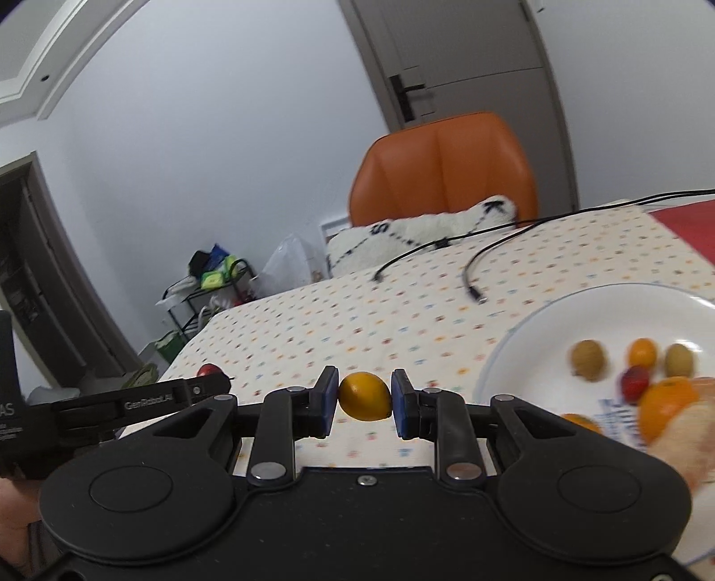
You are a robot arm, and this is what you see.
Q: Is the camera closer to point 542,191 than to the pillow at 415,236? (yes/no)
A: no
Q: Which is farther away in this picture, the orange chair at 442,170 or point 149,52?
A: point 149,52
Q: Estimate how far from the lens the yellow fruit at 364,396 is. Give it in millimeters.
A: 118 millimeters
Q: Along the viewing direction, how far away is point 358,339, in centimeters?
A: 33.7 centimeters
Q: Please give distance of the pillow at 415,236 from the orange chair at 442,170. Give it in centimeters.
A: 19.8 centimeters
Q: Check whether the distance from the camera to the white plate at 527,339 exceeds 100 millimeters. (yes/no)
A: yes
